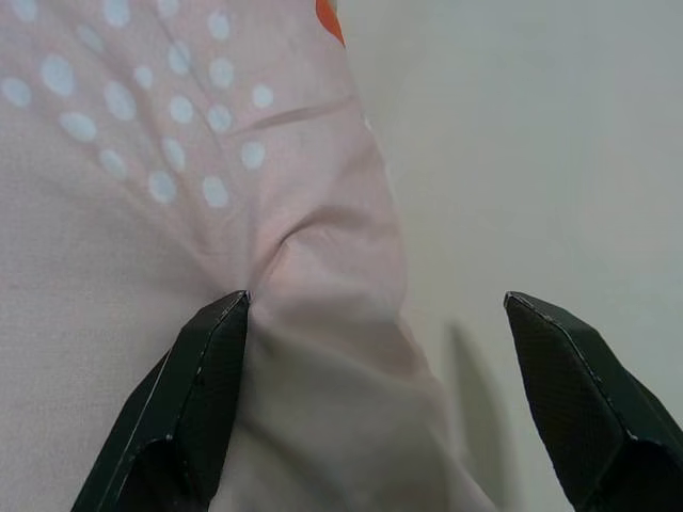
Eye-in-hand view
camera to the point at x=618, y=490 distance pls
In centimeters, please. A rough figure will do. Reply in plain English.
Around 7 centimeters.
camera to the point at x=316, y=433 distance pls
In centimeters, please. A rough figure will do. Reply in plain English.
Around 9 centimeters.
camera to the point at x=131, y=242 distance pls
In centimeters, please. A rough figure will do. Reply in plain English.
Around 10 centimeters.
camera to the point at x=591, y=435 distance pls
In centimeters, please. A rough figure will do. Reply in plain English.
Around 7 centimeters.
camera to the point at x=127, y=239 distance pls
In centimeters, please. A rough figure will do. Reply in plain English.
Around 10 centimeters.
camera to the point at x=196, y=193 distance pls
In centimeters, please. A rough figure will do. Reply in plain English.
Around 11 centimeters.
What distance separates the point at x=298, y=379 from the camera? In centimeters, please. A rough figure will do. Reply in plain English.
About 10 centimeters from the camera.
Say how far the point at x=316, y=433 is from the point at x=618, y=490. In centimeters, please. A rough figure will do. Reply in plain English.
The distance is about 6 centimeters.
